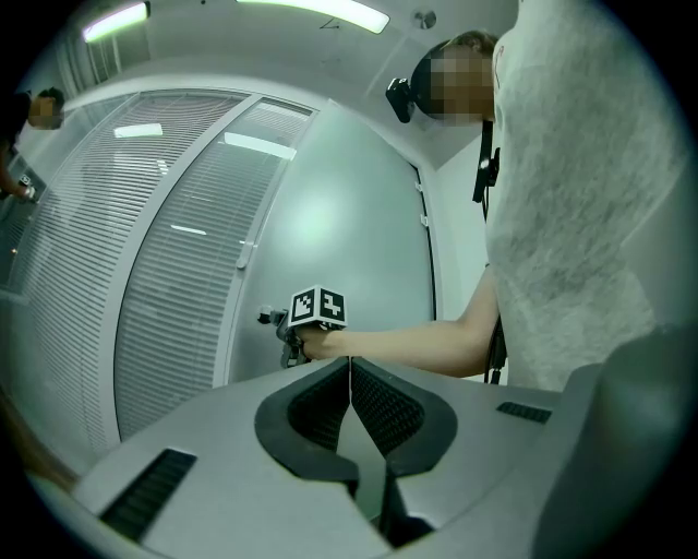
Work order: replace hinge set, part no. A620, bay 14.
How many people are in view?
Two people are in view.
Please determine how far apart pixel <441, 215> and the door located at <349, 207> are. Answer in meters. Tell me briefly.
Close to 0.732 m.
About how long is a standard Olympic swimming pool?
An Olympic swimming pool is 50 metres long.
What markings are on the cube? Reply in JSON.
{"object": "cube", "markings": "black and white square marker patterns"}
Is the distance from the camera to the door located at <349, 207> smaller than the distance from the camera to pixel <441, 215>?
yes
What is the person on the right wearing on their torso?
It is a light grey shirt.
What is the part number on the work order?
The part number is A620.
